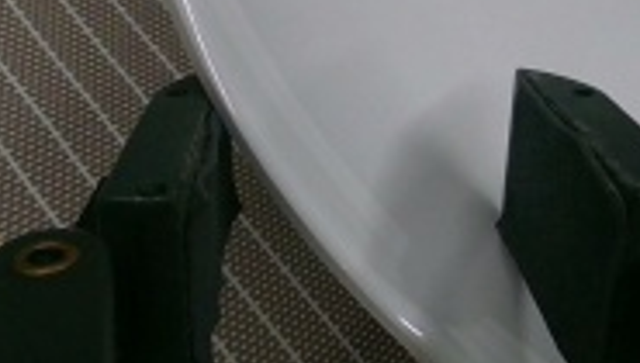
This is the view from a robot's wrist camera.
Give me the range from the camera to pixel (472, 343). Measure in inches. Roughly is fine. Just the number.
3

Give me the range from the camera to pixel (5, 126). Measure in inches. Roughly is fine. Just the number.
7

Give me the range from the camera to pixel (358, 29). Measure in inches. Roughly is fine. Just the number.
4

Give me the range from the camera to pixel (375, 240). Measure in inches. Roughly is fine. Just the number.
3

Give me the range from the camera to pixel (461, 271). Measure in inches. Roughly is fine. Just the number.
4

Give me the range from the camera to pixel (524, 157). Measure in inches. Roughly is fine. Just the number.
4

